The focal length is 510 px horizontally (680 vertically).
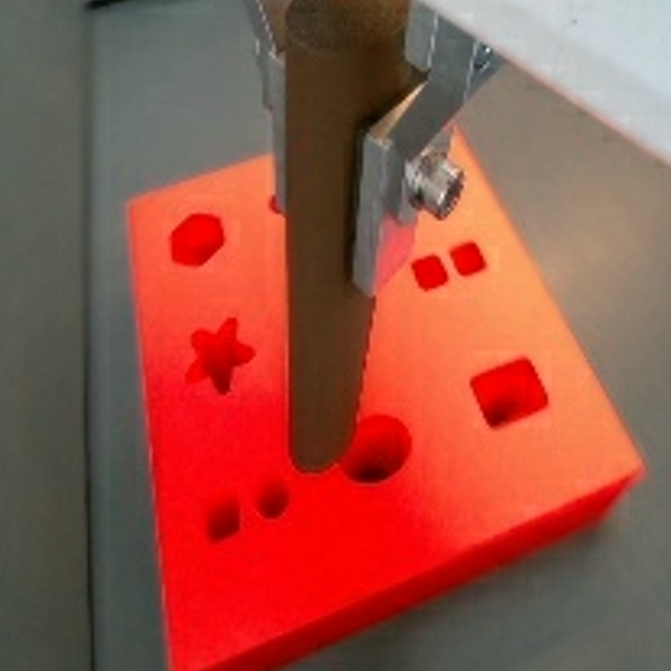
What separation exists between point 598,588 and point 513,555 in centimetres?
4.7

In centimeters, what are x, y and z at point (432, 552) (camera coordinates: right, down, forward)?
(4.3, 7.3, 23.2)

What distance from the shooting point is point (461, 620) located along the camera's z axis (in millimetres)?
265

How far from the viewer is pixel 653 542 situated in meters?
0.28

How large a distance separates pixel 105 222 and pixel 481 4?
0.39 metres

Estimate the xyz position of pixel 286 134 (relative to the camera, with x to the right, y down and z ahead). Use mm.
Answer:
(-12, -37, 124)

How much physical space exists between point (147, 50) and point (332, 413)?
0.44 m

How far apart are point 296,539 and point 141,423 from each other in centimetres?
13.6

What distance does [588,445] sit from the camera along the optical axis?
0.25 m

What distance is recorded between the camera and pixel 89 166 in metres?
0.42

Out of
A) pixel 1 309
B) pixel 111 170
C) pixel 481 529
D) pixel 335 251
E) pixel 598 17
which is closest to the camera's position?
pixel 598 17

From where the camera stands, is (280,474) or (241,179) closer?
(280,474)

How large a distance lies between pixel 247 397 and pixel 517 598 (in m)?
0.16

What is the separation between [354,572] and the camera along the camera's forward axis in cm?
22.8

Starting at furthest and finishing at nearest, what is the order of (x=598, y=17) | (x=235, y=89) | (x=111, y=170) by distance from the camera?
(x=235, y=89) > (x=111, y=170) > (x=598, y=17)

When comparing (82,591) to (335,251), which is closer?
(335,251)

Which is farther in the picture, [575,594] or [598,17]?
[575,594]

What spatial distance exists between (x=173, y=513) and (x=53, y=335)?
0.483ft

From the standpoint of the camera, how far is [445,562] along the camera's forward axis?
0.23 meters

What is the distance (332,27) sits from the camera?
108 mm

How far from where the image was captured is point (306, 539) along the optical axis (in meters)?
0.23

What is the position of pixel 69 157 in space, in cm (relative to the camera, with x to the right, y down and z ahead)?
(-21.9, -11.0, 40.3)

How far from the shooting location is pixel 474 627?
0.26 meters
